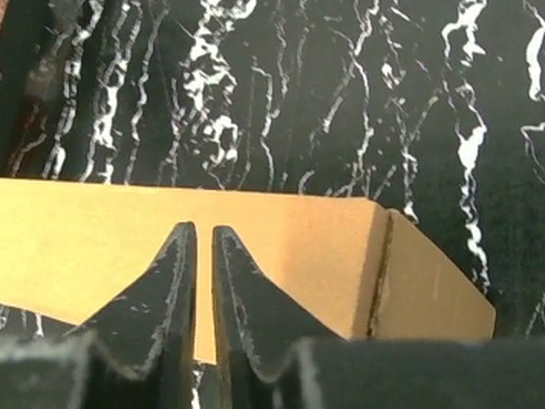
Between point (357, 258) and point (37, 265), the more distant from the lens is point (37, 265).
The distance from the camera to point (166, 104) exceeds that to point (440, 278) by 26.0cm.
The image puts point (106, 66) at a depth of 56.6cm.
Point (55, 161) lies at roughly 55.9cm from the camera.
